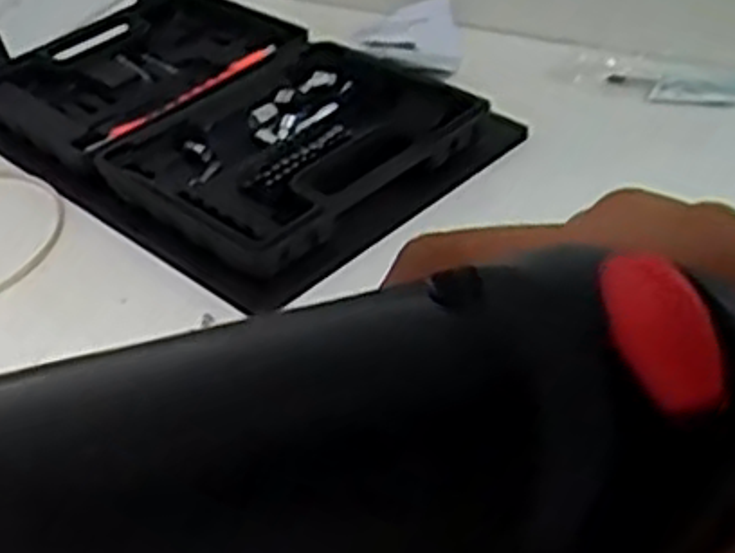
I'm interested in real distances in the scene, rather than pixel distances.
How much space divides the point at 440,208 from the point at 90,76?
293 mm

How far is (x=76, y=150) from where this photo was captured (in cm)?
66.5

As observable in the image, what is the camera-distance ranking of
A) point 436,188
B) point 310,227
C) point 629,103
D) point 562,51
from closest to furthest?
point 310,227 < point 436,188 < point 629,103 < point 562,51

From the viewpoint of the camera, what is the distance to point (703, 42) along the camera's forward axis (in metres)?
0.737

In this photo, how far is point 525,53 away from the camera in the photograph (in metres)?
0.822

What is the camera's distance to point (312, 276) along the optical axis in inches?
23.33

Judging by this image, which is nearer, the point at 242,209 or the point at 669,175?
the point at 242,209

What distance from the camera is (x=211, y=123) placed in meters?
0.685

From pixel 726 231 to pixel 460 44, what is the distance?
664 mm

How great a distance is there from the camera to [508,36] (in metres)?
0.811

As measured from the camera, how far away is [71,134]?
686 millimetres

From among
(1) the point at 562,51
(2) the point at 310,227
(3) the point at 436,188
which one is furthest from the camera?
(1) the point at 562,51

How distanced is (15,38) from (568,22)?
451 millimetres

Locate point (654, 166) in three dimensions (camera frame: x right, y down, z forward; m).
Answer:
(0.196, -0.075, 0.707)

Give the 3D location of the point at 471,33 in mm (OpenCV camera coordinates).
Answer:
(82, -194, 821)

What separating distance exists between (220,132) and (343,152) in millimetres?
112

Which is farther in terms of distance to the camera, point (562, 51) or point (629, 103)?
point (562, 51)

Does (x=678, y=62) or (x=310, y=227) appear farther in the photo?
(x=678, y=62)

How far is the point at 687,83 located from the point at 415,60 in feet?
0.631

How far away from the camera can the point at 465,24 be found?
0.821m

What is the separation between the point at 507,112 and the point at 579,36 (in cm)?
12.4

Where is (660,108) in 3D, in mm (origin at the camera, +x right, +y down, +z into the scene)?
(203, -116, 721)

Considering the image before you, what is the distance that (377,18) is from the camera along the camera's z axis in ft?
2.856
